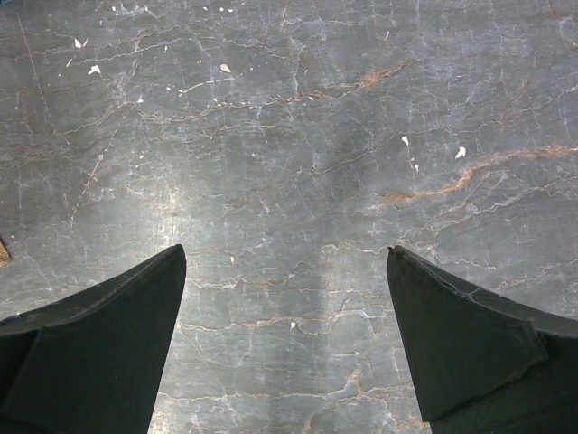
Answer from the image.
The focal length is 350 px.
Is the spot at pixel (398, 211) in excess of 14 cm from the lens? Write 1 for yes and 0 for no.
1

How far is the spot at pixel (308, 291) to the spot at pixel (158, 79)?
Estimated: 22.2 cm.

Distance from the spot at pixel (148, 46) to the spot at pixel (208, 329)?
Best guess: 24.9 cm.

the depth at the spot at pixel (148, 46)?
29.1 cm, roughly.

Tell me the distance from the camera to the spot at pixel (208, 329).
Maybe 31.8 cm.

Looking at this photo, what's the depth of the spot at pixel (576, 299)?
The spot at pixel (576, 299) sits about 30.2 cm away.

